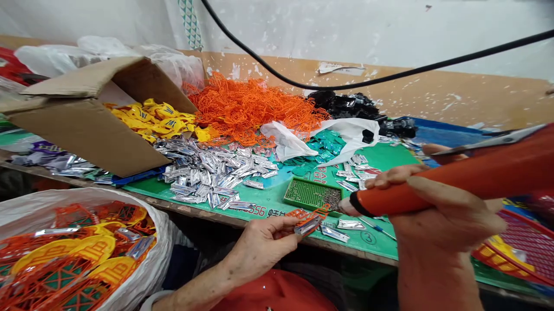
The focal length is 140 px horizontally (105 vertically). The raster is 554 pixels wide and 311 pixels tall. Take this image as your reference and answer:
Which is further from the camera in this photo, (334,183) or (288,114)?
(288,114)

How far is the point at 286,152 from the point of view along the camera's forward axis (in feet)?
1.55

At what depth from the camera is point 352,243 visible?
278mm

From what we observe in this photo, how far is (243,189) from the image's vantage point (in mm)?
374

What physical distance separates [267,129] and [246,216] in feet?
1.41

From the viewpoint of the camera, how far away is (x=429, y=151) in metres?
0.14

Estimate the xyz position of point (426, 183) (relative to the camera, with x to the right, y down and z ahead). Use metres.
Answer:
(0.127, 0.028, 0.112)

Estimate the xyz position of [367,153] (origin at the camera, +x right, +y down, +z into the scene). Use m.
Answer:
(0.395, -0.023, 0.558)

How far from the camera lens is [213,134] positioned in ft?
1.82

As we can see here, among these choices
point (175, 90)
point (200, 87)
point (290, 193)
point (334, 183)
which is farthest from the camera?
point (200, 87)

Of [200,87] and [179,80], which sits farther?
[200,87]

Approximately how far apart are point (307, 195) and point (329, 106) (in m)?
0.58

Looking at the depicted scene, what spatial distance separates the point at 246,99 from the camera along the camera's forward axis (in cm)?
55.7

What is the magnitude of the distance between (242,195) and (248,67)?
0.90 meters

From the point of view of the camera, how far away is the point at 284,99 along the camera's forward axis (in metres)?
0.59

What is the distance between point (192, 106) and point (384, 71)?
878 mm

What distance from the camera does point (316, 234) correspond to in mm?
286

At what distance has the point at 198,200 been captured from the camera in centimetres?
33.1

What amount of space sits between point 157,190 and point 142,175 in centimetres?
6.4

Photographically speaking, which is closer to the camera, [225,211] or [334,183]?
[225,211]

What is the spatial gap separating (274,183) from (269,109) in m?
0.43

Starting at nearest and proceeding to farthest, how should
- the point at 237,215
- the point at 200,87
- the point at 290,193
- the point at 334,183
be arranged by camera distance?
the point at 237,215, the point at 290,193, the point at 334,183, the point at 200,87

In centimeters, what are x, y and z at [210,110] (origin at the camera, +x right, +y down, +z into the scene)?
(-25.5, -26.5, 57.9)
